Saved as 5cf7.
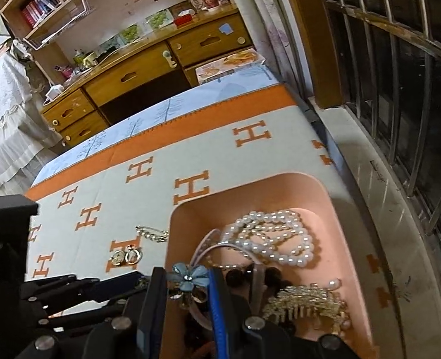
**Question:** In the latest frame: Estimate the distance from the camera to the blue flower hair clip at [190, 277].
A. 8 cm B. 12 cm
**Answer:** B

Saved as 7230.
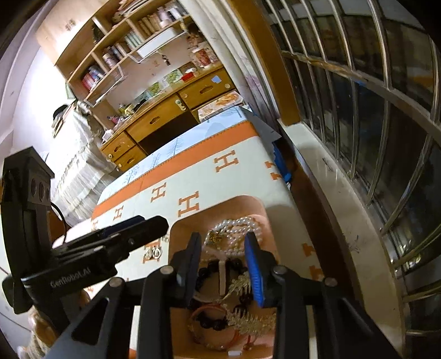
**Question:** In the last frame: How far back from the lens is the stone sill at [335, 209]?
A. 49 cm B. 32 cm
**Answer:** A

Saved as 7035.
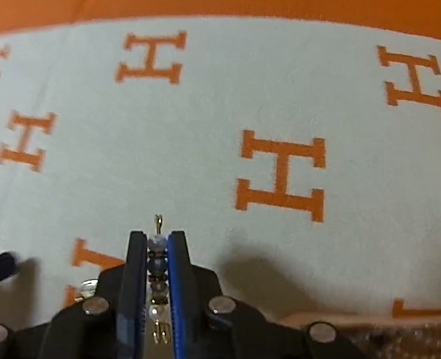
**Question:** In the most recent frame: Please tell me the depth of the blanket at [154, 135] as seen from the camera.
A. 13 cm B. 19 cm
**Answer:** B

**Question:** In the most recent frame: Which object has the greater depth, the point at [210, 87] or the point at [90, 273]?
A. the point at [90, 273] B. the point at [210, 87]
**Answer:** B

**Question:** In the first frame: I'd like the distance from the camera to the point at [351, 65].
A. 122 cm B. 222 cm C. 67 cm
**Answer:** C

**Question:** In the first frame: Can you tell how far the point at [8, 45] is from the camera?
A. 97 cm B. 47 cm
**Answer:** A

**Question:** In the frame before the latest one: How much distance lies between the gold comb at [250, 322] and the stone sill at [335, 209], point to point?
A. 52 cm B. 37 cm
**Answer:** A

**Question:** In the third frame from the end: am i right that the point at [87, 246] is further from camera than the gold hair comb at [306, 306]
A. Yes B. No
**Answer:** A

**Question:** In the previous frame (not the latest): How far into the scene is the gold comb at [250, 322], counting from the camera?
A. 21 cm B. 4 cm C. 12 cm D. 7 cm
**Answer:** C

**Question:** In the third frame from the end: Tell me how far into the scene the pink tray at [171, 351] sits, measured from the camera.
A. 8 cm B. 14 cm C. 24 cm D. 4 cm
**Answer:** B

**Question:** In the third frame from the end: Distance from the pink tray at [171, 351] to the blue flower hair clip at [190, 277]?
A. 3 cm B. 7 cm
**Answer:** B

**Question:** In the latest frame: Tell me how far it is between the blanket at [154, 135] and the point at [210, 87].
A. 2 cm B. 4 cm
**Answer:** B

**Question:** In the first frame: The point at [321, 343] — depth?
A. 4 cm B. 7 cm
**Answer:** B

